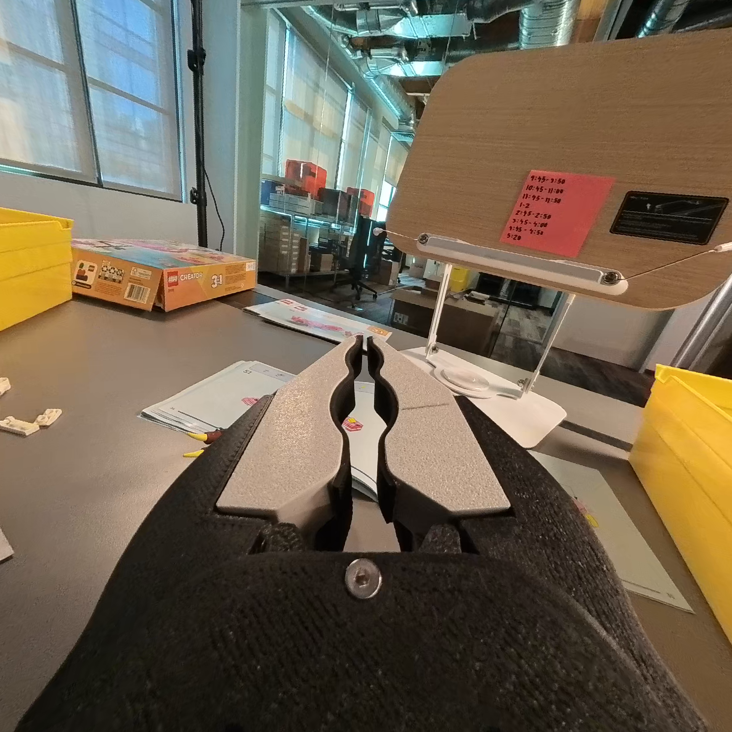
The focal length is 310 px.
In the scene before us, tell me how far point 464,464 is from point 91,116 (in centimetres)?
359.0

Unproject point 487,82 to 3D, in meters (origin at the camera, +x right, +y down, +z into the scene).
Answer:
(0.140, -0.326, 0.354)

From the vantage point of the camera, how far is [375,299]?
4.16 metres

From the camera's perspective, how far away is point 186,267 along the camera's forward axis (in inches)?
17.80

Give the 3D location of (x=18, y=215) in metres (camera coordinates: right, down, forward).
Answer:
(-0.420, -0.182, 0.372)

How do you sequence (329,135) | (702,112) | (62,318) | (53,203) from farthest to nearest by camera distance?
(329,135), (53,203), (62,318), (702,112)

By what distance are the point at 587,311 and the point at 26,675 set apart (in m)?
4.21

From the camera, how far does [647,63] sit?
28.4cm

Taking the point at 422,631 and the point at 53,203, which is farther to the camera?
the point at 53,203

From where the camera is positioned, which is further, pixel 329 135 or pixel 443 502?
pixel 329 135

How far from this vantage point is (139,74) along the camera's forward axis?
2.49 metres

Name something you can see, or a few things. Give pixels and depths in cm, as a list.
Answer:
- cardboard box [158,273]: 41.1 cm
- grey table [99,376]: 27.4 cm
- open instruction booklet [222,396]: 28.1 cm
- wooden book stand [554,138]: 31.8 cm

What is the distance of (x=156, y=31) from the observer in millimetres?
2495

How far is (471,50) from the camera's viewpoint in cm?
336.2

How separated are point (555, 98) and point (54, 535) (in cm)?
53.0

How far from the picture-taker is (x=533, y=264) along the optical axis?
0.31m

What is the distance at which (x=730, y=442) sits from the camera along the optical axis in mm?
191
